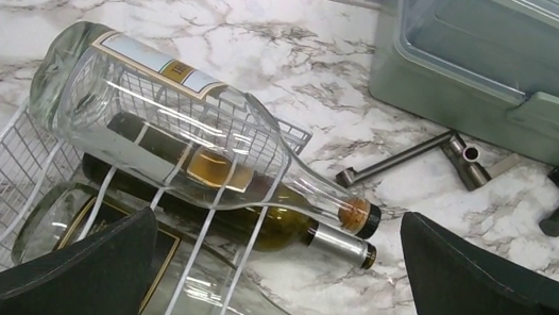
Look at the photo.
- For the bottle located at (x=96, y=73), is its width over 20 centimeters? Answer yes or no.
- No.
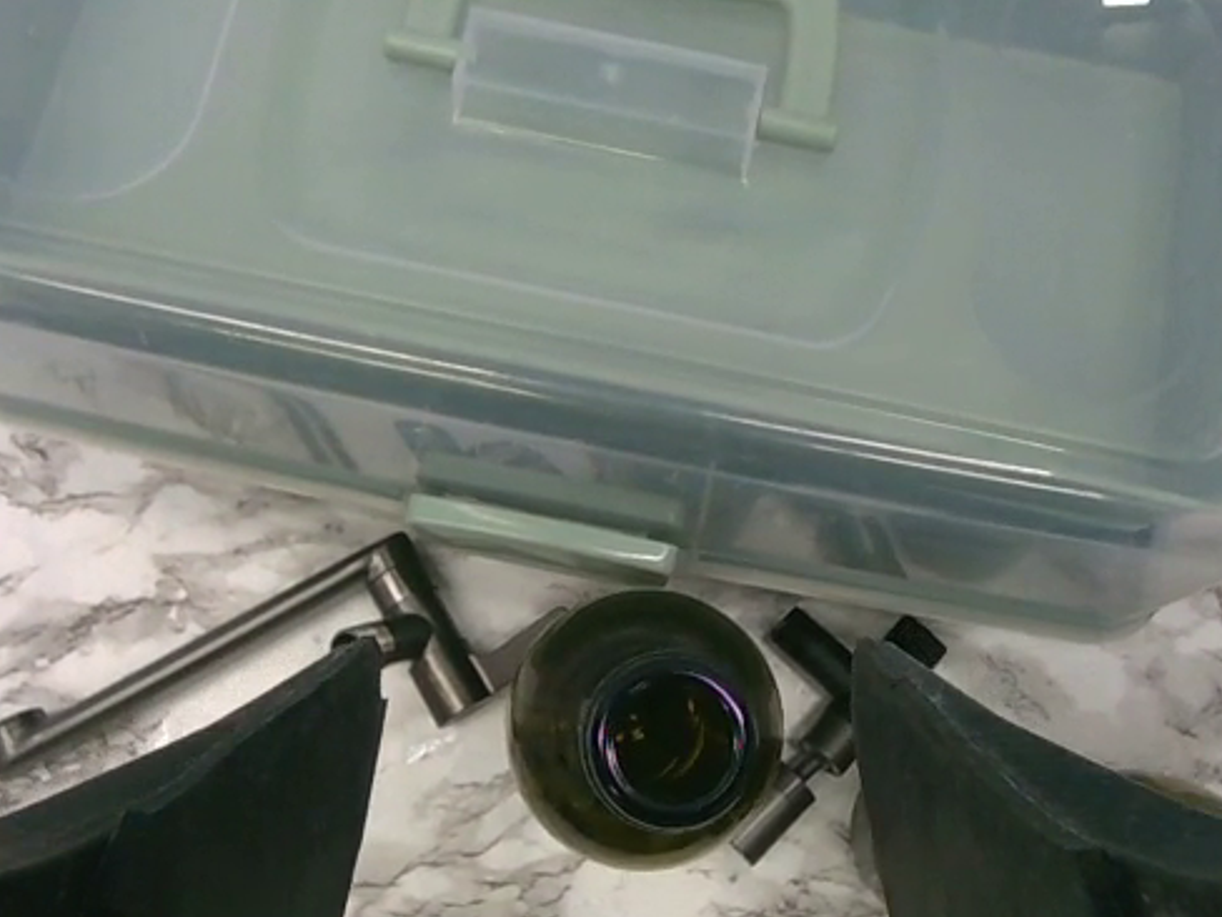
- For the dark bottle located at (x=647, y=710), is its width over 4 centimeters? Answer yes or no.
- Yes.
